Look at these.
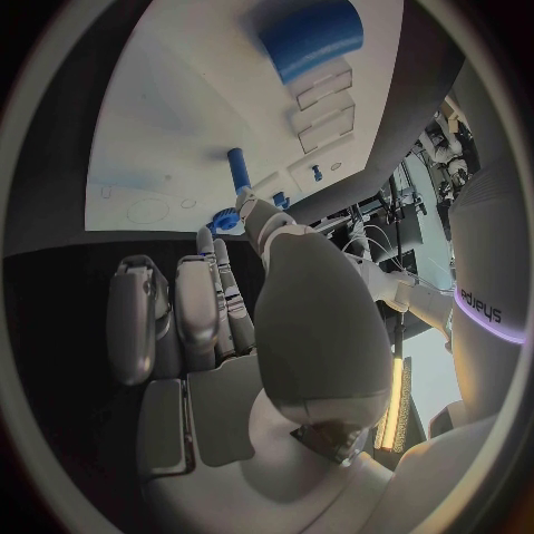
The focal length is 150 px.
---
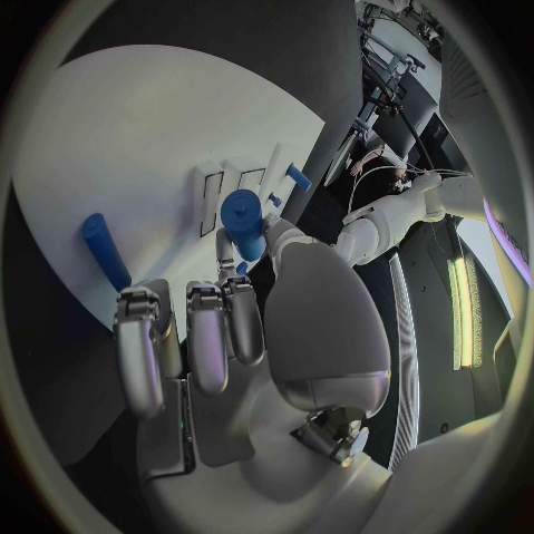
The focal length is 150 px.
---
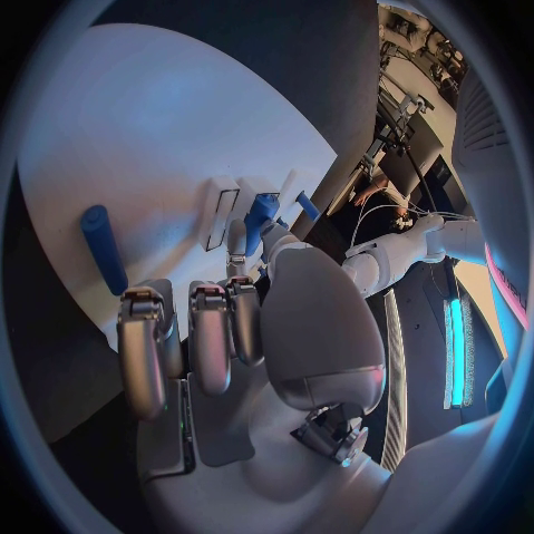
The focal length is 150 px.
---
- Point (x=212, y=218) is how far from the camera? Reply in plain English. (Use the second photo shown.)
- I'd say 13.2 centimetres.
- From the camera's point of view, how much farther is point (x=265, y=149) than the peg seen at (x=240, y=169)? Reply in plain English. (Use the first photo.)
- Point (x=265, y=149) sits 3.2 centimetres further back.
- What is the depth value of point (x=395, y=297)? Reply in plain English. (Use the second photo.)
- 198.5 centimetres.
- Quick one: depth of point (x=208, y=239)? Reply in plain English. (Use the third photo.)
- About 12.1 centimetres from the camera.
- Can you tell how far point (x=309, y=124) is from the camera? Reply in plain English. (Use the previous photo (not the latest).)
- About 19.1 centimetres from the camera.
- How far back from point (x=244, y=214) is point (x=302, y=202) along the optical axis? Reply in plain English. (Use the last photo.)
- That's about 9.6 centimetres.
